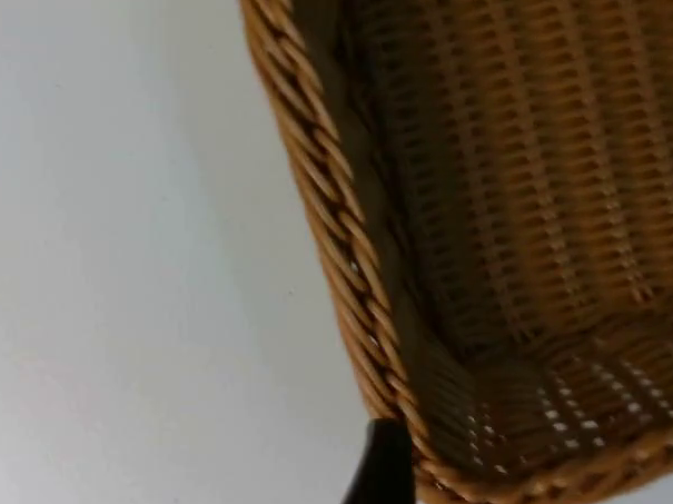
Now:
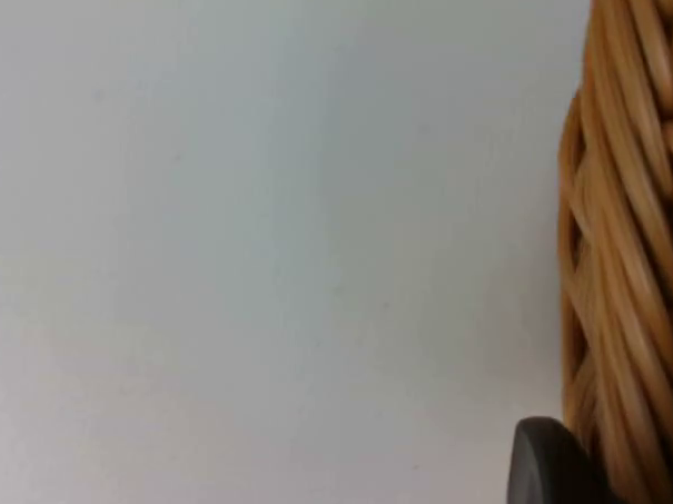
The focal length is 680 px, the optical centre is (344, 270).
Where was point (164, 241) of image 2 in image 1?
[52, 153]
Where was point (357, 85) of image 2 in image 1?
[160, 34]
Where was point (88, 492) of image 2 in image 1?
[33, 315]
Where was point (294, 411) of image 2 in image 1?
[154, 249]
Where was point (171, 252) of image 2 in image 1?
[58, 159]
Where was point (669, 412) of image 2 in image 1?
moved
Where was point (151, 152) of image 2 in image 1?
[34, 98]
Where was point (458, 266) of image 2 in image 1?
[245, 143]
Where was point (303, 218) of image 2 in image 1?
[139, 126]
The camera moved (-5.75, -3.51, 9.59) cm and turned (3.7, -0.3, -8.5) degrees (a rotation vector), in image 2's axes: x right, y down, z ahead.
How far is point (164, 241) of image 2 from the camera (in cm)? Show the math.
Same point in image 1: (52, 153)
Lens distortion: small
Without the rotation = (52, 153) rotated by (-3.7, 0.3, 8.5) degrees = (76, 157)
Disparity in x = 76 - 164 = -88 px
Pixels from centre = 76 - 344 = -268 px
Depth = (focal length × move right - pixels from centre × move ahead) / disparity = (680 × (-5.75) - (-268) × 9.59) / (-88) = (-3910 - (-2570.12)) / (-88) = -1339.88 / (-88) = 15.2 cm
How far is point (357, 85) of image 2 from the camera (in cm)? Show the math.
Same point in image 1: (160, 34)
Lens distortion: small
Without the rotation = (160, 34) rotated by (-3.7, 0.3, 8.5) degrees = (200, 59)
Disparity in x = 200 - 357 = -157 px
Pixels from centre = 200 - 344 = -144 px
Depth = (focal length × move right - pixels from centre × move ahead) / disparity = (680 × (-5.75) - (-144) × 9.59) / (-157) = (-3910 - (-1380.96)) / (-157) = -2529.04 / (-157) = 16.1 cm
